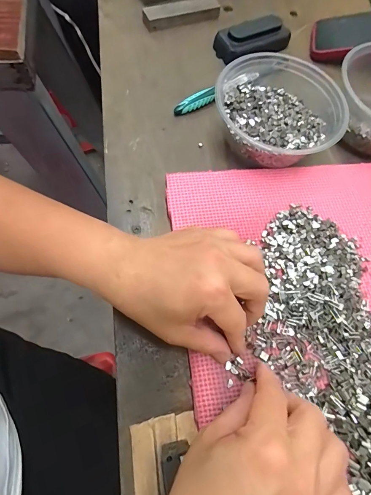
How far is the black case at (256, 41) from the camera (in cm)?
39.9
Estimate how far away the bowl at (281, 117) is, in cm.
32.0
